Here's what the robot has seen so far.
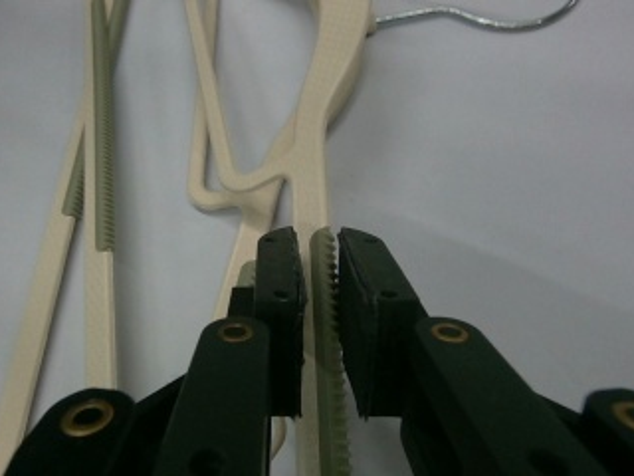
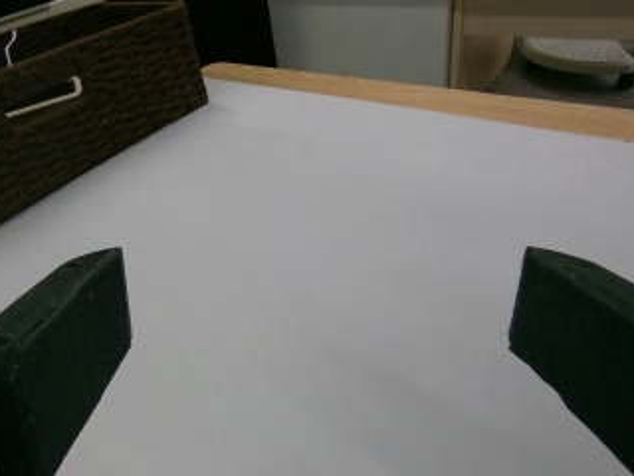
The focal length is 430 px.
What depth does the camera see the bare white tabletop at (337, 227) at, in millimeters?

325 millimeters.

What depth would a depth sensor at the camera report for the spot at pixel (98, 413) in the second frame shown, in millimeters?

230 millimeters.

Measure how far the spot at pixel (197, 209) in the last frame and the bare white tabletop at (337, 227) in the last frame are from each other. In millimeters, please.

128 millimeters.

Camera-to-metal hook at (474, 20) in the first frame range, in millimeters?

170 millimeters.

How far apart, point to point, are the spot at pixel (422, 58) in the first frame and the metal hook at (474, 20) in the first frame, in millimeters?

26 millimeters.

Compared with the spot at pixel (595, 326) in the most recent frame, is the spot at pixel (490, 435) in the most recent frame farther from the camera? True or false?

True.

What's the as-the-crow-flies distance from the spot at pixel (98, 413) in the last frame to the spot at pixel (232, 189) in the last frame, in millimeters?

214 millimeters.

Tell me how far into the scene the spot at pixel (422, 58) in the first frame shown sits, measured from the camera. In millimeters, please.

167 millimeters.

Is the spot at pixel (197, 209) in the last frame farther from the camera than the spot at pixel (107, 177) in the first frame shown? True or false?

True.

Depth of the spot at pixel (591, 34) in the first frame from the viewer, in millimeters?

158 millimeters.

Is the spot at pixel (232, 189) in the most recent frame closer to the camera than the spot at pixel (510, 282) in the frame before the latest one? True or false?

False.

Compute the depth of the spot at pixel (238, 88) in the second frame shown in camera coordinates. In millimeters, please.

569 millimeters.

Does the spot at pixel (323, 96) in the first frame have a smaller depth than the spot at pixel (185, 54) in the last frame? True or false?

True.

